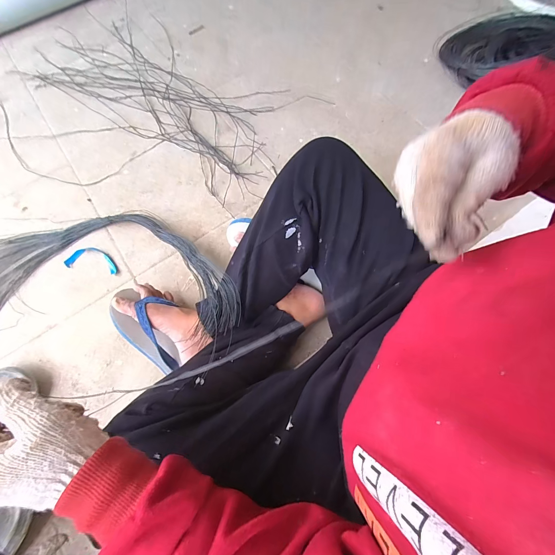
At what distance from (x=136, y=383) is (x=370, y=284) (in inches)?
18.08

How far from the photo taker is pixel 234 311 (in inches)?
17.76

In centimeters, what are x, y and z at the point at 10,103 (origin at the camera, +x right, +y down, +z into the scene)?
(-73.6, -47.8, 79.0)

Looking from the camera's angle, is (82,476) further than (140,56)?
No

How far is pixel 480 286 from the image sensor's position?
0.243 meters

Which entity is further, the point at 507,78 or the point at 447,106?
the point at 447,106

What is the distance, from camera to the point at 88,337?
569 mm

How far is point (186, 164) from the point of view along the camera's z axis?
2.312 ft

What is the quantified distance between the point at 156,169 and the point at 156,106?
0.622 ft

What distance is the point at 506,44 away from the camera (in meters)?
0.764

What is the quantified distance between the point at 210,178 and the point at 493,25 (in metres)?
0.913

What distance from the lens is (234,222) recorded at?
53.8 cm

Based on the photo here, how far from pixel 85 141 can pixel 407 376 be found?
0.877 m

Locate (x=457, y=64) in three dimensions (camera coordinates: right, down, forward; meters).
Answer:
(0.491, -0.582, 0.782)

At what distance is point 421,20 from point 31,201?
1.220 m

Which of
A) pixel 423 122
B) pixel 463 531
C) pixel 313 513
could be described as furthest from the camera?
pixel 423 122

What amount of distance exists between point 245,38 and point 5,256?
0.852 metres

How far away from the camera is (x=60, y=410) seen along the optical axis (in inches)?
9.19

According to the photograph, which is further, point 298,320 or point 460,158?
point 298,320

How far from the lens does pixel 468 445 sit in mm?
161

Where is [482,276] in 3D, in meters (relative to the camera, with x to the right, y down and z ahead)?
(0.176, -0.001, 0.246)

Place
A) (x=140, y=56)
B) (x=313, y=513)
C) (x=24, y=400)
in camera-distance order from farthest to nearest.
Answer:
1. (x=140, y=56)
2. (x=313, y=513)
3. (x=24, y=400)

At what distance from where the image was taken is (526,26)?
2.513 ft
